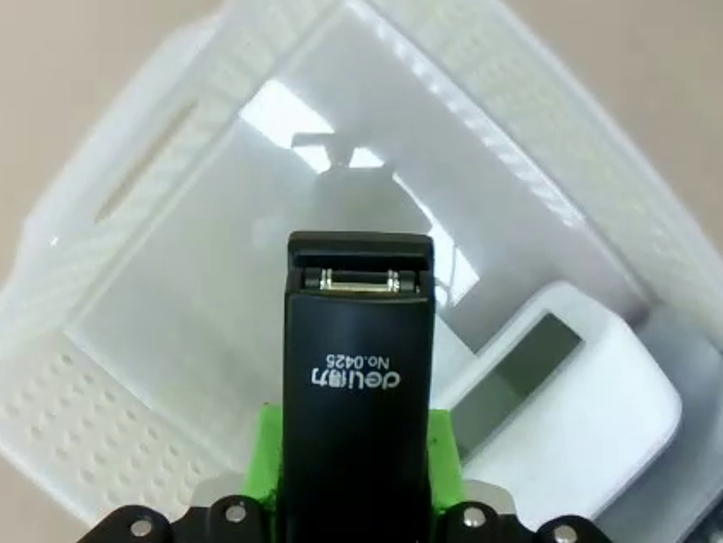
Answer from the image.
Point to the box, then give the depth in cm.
x=352, y=202, 24.5 centimetres
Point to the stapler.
x=360, y=401
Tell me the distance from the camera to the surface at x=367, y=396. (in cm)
It's about 10.9 centimetres away.
